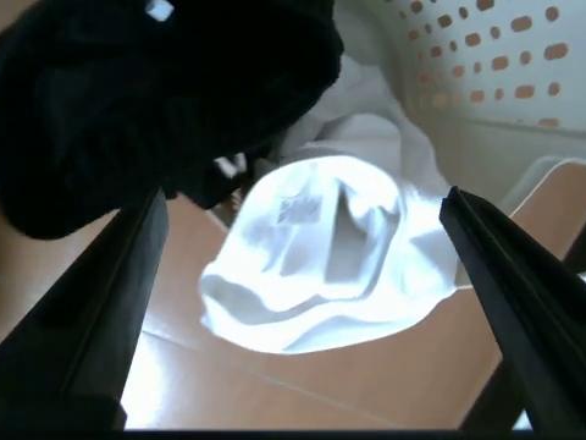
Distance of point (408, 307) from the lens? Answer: About 0.344 metres.
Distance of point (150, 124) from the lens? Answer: About 0.260 metres.
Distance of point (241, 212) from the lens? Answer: About 0.309 metres.
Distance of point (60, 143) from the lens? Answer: About 0.260 metres.
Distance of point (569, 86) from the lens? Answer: About 0.416 metres.
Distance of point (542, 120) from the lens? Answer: About 0.438 metres.
